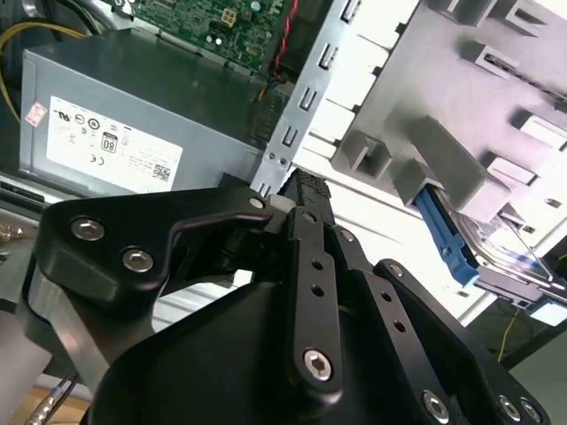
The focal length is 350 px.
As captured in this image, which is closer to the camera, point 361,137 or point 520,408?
point 520,408

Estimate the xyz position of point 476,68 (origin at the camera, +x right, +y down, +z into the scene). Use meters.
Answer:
(0.178, -0.129, 0.318)

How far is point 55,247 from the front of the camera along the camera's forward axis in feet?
0.224

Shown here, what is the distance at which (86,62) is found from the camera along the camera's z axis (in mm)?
203

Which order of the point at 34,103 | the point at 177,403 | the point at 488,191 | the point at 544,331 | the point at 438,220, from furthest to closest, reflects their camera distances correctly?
the point at 544,331 → the point at 438,220 → the point at 488,191 → the point at 34,103 → the point at 177,403

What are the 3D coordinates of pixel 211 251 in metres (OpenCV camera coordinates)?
(-0.022, 0.013, 0.107)

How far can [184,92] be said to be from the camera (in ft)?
0.754

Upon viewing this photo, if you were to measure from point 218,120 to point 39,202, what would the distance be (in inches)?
5.00

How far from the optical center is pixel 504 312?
1.611 m

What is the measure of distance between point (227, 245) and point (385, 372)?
56 mm

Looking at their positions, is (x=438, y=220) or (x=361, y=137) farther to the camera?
(x=361, y=137)

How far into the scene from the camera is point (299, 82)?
0.568ft

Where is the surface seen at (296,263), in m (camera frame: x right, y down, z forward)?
(0.004, 0.014, 0.093)

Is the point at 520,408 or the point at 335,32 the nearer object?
the point at 520,408

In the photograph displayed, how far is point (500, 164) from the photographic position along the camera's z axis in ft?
1.166

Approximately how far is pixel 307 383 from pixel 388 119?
32.8 cm

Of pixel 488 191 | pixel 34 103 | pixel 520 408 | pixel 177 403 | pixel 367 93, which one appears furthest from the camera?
pixel 367 93

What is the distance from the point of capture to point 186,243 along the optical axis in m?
0.094

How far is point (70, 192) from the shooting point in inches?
8.98

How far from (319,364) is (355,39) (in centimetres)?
31.5

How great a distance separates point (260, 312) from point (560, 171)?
431 millimetres

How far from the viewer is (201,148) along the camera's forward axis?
20.9 cm

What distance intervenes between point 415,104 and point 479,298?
1.000 feet
